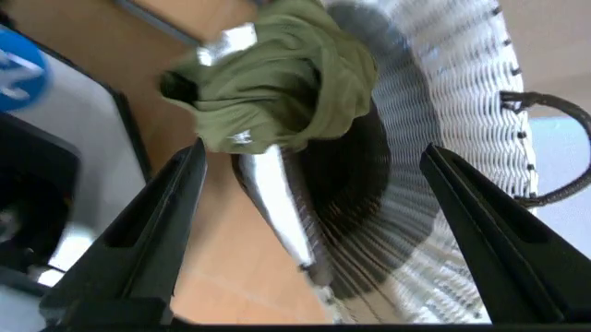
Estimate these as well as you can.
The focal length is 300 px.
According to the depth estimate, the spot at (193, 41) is 60.8 cm from the camera.
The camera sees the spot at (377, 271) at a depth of 53.6 cm.
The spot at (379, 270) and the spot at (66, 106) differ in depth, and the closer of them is the spot at (66, 106).
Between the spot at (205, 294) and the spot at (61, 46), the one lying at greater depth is the spot at (205, 294).
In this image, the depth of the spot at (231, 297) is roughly 73.9 cm.
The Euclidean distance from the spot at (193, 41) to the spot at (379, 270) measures 57.3 cm.
